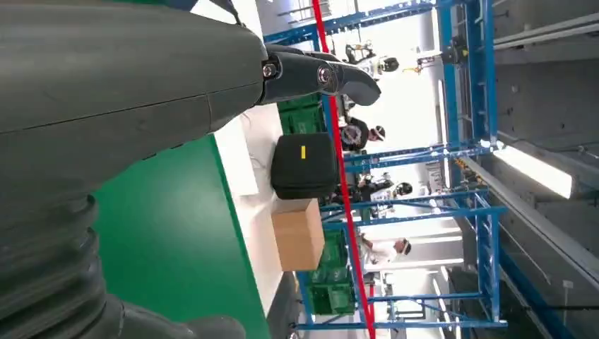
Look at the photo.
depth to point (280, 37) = 233.2 cm
